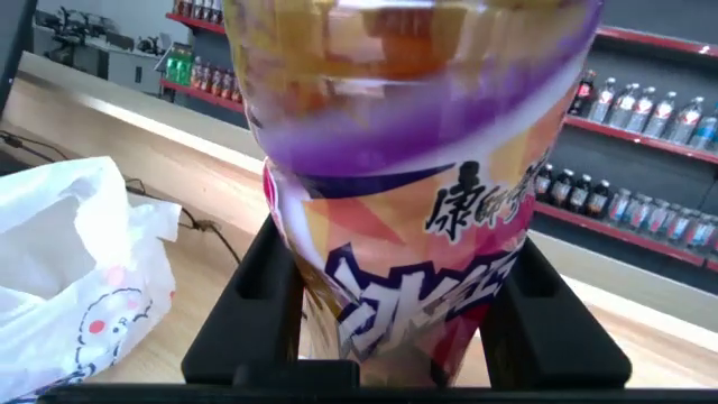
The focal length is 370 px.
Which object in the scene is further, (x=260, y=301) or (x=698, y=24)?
(x=698, y=24)

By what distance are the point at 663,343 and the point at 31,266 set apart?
0.655 m

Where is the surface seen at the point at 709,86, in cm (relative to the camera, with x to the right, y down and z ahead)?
(142.4, -47.5, 145.4)

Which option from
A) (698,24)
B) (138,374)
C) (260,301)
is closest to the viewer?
(260,301)

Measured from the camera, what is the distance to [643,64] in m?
1.512

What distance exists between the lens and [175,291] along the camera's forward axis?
0.433 meters

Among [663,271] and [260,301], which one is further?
[663,271]

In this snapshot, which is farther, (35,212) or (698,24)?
(698,24)

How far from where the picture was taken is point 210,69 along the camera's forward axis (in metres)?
2.014

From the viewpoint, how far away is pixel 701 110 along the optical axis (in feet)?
4.753

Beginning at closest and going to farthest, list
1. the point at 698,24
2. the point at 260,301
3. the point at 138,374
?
the point at 260,301 → the point at 138,374 → the point at 698,24

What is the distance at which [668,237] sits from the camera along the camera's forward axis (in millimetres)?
1456

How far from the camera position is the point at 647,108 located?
1.484m

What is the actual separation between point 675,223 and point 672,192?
0.231m

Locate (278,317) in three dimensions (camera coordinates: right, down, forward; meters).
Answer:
(-0.016, 0.023, 0.076)

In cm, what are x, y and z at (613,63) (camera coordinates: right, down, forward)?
(110.7, -60.9, 155.2)

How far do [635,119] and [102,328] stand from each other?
6.157 feet

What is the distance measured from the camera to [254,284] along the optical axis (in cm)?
8.6

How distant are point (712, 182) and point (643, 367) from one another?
1.628 m

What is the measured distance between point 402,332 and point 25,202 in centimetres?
41.5

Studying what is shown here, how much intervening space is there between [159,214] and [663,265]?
1.943 meters

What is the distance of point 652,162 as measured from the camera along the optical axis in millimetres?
1576

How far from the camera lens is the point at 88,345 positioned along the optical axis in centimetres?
31.2
